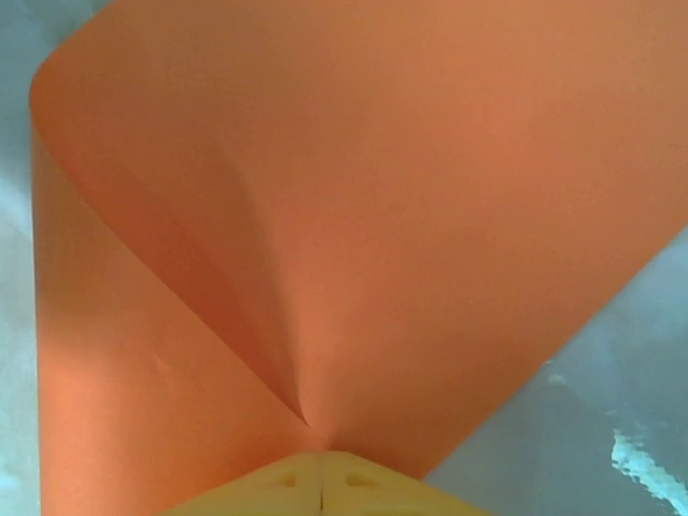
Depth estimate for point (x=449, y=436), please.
It's roughly 0.090 m from the lens.
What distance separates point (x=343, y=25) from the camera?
Close to 0.091 m.
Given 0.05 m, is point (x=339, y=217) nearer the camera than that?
no
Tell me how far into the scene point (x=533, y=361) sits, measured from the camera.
Its depth is about 0.087 m.
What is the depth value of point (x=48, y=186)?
The camera is 0.102 m from point (x=48, y=186).
